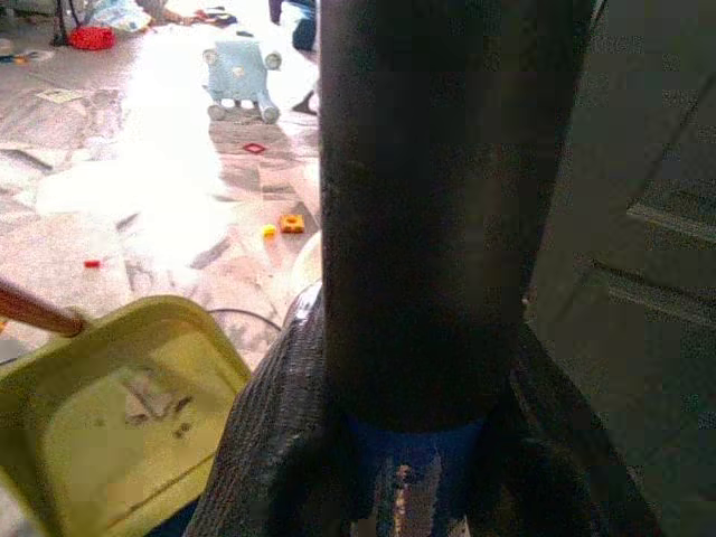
Operator: Need depth of the spot at (675, 290) from the camera. Measure in centimeters. Tell me briefly.
Robot: Roughly 52.2 centimetres.
Operator: Which is farther out, the spot at (229, 261) or the spot at (34, 498)? Tell me briefly.
Robot: Looks like the spot at (229, 261).
Operator: Who's closer to the camera, the spot at (56, 216) or the spot at (677, 303)? Answer in a sentence.
Robot: I'd say the spot at (677, 303).
Operator: The spot at (253, 245) and the spot at (652, 309): which of them is farther from the lens? Tell me briefly.
Robot: Farther: the spot at (253, 245)
Operator: The spot at (229, 261) is how far from the spot at (675, 290) (centimeters)? Tell me briefly.
Robot: Around 101.1 centimetres.
